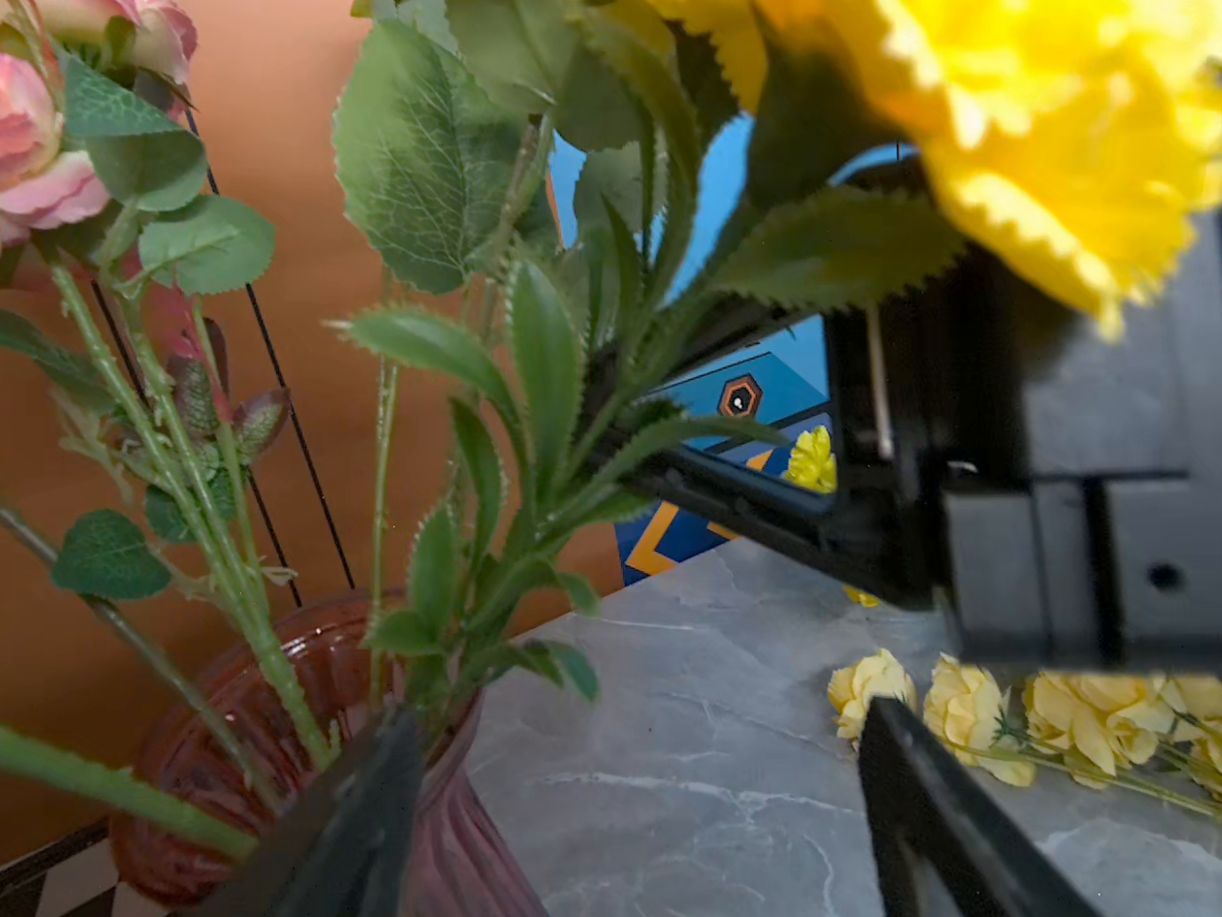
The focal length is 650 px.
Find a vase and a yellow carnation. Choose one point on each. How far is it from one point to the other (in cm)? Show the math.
Vase: at (466, 900), depth ≈ 20.8 cm
Yellow carnation: at (887, 674), depth ≈ 38.0 cm
Difference in the image plane ≈ 19.9 cm
Depth difference = 38.0 - 20.8 = 17.2 cm
Distance = √(difference in the image plane² + depth difference²) = √(19.9² + 17.2²) = 26.3 cm
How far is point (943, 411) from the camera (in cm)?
9.4
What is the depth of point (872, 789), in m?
0.099
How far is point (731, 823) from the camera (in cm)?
36.0
